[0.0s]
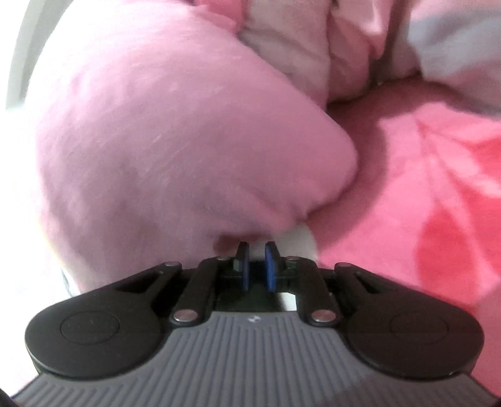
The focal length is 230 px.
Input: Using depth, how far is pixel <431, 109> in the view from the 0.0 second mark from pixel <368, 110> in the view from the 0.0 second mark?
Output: 5.6 cm
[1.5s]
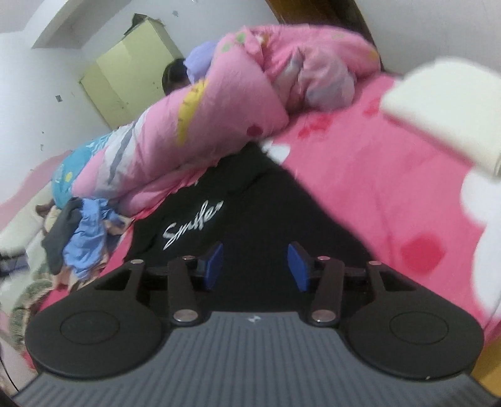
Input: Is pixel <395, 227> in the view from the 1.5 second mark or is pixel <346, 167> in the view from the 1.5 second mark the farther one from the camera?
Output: pixel <346, 167> in the view from the 1.5 second mark
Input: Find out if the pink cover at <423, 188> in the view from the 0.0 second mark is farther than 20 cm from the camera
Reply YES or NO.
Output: NO
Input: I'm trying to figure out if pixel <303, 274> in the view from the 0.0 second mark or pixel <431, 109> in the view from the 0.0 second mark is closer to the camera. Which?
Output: pixel <303, 274> in the view from the 0.0 second mark
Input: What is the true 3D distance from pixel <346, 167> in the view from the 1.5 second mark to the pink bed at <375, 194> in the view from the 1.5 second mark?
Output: 9.0 cm
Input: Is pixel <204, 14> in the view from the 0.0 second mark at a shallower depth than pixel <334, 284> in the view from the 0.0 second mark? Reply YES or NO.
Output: NO
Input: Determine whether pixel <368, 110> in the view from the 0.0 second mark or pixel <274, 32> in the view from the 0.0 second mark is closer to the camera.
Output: pixel <274, 32> in the view from the 0.0 second mark
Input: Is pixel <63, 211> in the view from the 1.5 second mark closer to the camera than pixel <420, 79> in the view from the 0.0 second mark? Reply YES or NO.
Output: NO
